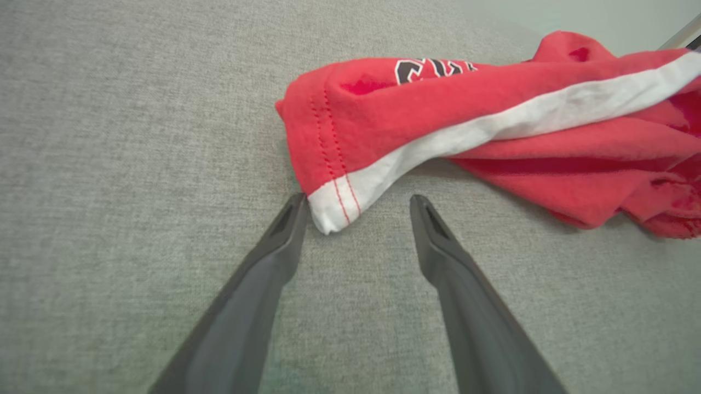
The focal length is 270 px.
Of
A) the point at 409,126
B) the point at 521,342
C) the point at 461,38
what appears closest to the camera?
the point at 521,342

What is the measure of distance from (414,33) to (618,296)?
0.739 feet

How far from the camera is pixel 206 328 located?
5.7cm

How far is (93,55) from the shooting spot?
0.373 ft

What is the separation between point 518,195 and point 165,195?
6.59 inches

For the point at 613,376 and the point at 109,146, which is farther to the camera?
the point at 613,376

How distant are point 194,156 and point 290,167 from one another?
0.038m

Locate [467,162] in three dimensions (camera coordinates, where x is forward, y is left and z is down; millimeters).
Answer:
(141, -63, -14)

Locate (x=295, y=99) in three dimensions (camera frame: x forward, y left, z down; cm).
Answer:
(10.1, 2.0, -3.4)

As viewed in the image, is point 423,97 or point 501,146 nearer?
point 423,97

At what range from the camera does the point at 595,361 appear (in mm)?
125

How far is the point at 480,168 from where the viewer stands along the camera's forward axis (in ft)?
0.462

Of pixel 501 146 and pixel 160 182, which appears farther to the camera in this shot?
pixel 501 146

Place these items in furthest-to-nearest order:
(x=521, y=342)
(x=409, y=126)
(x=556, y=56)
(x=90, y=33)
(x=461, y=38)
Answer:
(x=461, y=38), (x=556, y=56), (x=90, y=33), (x=409, y=126), (x=521, y=342)

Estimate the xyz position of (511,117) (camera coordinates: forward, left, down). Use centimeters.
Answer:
(11.1, -6.8, -2.9)

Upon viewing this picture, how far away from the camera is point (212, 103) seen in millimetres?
120

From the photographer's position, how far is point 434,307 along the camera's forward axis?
4.35 inches

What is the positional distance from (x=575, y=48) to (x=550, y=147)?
0.119m

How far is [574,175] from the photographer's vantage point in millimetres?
137

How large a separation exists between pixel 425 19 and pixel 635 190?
20.3 centimetres

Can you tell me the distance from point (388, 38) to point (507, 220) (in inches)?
5.91

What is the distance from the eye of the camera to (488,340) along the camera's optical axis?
5.7cm

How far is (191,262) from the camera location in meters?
0.090
